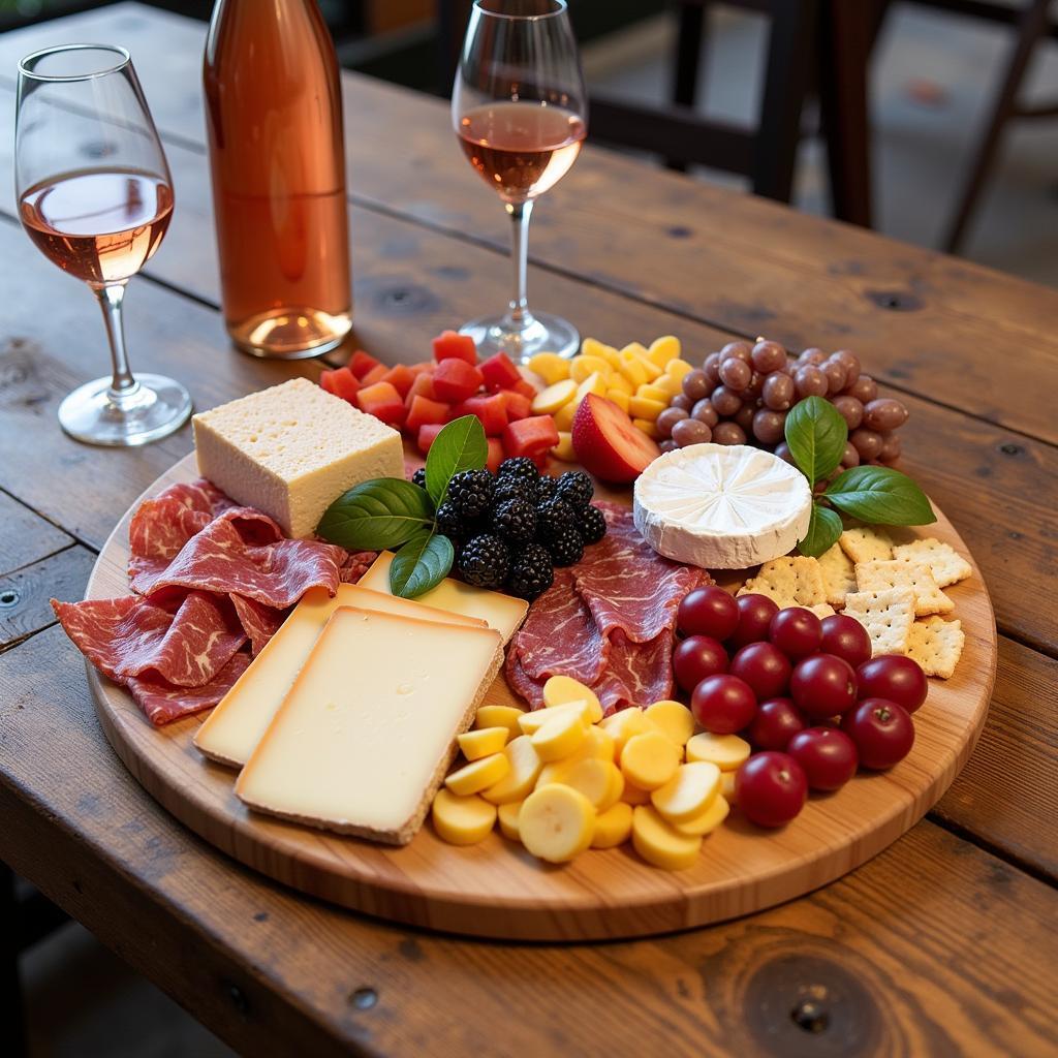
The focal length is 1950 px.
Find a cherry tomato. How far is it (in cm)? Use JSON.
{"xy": [770, 788], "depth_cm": 72.9}
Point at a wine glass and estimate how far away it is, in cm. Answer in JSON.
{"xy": [97, 216], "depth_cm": 91.6}
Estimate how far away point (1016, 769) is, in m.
0.797
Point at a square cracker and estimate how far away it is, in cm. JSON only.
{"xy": [905, 580], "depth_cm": 84.9}
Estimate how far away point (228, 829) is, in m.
0.741
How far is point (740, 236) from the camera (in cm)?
122.3
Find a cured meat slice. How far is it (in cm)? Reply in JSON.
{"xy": [156, 635], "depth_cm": 82.4}
